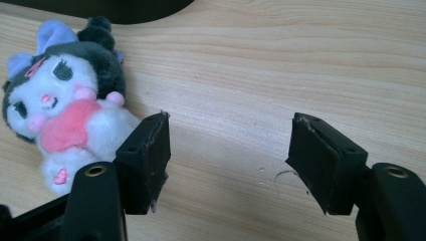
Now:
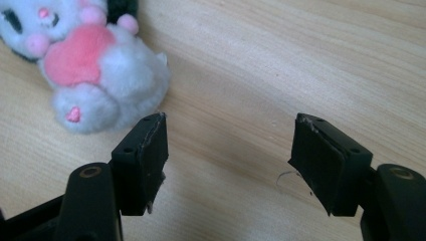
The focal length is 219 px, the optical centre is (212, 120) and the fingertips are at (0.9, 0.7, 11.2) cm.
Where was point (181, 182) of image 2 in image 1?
out of view
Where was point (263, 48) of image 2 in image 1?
[238, 104]
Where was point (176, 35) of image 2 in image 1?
[160, 106]
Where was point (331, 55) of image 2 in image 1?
[300, 100]
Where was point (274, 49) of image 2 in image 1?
[248, 103]
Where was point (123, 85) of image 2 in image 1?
[106, 141]
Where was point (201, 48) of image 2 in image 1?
[183, 113]
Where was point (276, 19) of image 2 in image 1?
[244, 80]
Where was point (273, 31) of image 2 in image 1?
[244, 90]
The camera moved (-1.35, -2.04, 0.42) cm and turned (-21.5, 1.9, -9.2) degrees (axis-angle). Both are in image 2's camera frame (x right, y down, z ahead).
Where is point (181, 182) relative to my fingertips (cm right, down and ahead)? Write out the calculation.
In image 1: out of view, so can't triangulate
Depth ~ 13.7 cm
Right of the camera = (x - centre x) * depth / focal length = (181 - 212) * 13.7 / 219 = -1.9 cm
Down from the camera = (y - centre y) * depth / focal length = (182 - 120) * 13.7 / 219 = 3.9 cm
Offset = (right, down, depth) - fingertips = (-1.9, 3.9, 13.7) - (0.9, 0.7, 11.2) = (-2.8, 3.2, 2.5) cm
Between the fingers? no
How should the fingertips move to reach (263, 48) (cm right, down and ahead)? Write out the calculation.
In image 1: (238, 104)
Lens distortion: small
Without the rotation = (238, 104) rotated by (21.5, -1.9, 9.2) degrees = (242, 20)
Shift in y = 20 - 48 = -28 px
Pixels from centre = 20 - 120 = -100 px
Depth = (focal length * move down - pixels from centre * move ahead) / shift = (219 * (-2.04) - (-100) * 0.42) / (-28) = (-446.76 - (-42)) / (-28) = -404.76 / (-28) = 14.5 cm
Right of the camera = (x - centre x) * depth / focal length = (263 - 212) * 14.5 / 219 = 3.4 cm
Down from the camera = (y - centre y) * depth / focal length = (48 - 120) * 14.5 / 219 = -4.8 cm
Offset = (right, down, depth) - fingertips = (3.4, -4.8, 14.5) - (0.9, 0.7, 11.2) = (2.5, -5.5, 3.3) cm
Between the fingers? no
